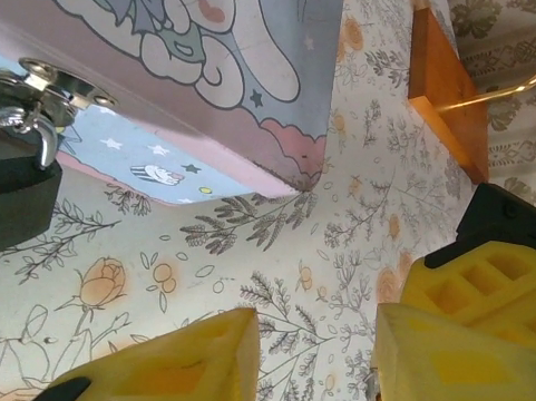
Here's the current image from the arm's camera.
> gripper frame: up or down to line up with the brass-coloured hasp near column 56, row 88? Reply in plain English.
Go up.
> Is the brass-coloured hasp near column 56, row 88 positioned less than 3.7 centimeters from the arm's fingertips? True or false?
False
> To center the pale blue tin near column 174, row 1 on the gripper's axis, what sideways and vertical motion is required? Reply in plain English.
You'd move 3.9 centimeters to the left and 6.2 centimeters up.
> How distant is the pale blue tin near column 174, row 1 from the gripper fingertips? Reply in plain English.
Approximately 9.1 centimeters.
